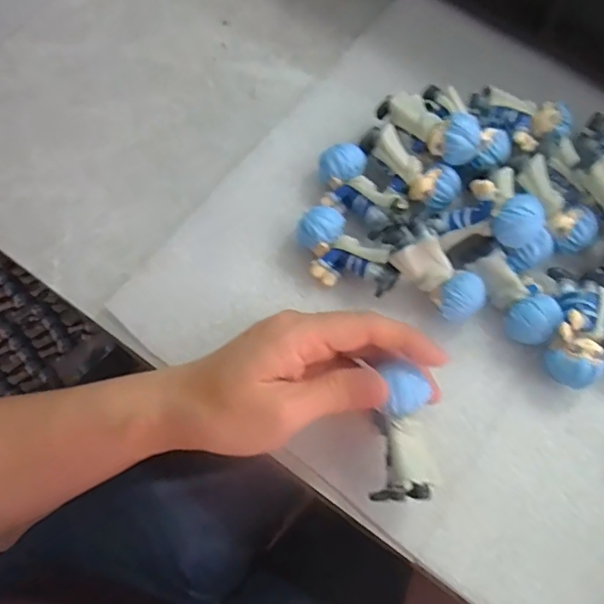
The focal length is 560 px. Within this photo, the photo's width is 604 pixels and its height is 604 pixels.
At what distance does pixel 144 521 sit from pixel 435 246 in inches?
12.79

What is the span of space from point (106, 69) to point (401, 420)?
29.7cm

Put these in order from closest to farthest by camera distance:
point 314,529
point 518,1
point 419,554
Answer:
point 419,554, point 518,1, point 314,529

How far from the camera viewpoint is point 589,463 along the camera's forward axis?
295 mm

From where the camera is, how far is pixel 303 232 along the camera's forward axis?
1.005 ft

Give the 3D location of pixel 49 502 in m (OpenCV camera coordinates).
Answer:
(-0.130, 0.103, 0.288)

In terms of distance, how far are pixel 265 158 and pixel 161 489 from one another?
0.29 meters

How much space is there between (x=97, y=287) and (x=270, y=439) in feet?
0.46

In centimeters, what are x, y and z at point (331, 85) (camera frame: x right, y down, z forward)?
(1.9, -14.2, 36.3)

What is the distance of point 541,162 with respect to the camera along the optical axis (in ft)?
1.04

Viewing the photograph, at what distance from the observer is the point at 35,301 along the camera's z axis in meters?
1.05

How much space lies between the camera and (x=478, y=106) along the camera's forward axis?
13.45 inches

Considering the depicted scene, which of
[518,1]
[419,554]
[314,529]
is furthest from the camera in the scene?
[314,529]

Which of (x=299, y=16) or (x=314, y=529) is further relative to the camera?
(x=314, y=529)

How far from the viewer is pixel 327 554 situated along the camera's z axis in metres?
0.56

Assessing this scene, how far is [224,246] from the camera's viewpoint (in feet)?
1.06

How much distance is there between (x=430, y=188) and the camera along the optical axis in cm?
31.8

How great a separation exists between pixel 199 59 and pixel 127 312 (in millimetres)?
186

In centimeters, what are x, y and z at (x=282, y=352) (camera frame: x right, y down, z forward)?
(-0.9, 2.2, 24.6)

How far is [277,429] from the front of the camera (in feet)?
0.81

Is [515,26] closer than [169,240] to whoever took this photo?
No

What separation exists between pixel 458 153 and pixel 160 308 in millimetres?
188
